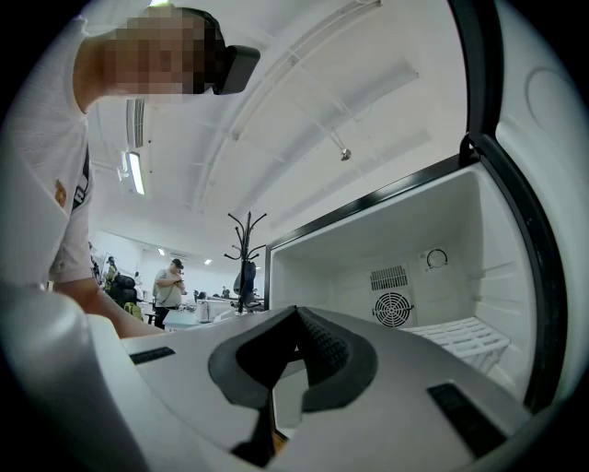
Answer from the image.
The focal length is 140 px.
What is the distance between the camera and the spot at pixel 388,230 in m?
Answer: 0.20 metres
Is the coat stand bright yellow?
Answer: No, the coat stand is black or very dark.
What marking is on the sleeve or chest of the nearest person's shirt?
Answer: There is a small orange-brown marking on the white shirt.
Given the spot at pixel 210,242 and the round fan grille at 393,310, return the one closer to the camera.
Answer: the round fan grille at 393,310
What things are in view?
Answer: Two people, a coat stand, an open fridge-like compartment with a shelf, a gripper, ceiling lights
